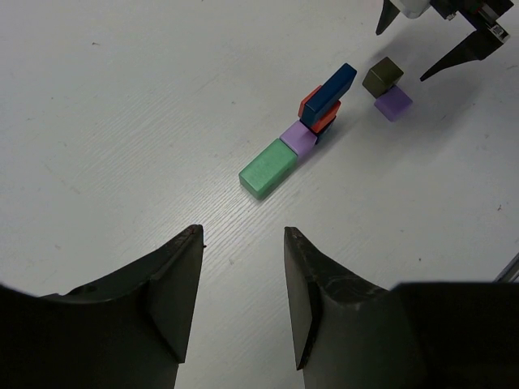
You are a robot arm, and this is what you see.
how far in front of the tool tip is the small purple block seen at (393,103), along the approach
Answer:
About 235 mm.
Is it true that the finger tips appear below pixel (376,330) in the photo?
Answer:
No.
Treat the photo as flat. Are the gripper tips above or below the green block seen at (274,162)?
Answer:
Below.
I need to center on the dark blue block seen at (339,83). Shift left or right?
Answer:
Right.
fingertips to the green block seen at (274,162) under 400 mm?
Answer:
Yes.
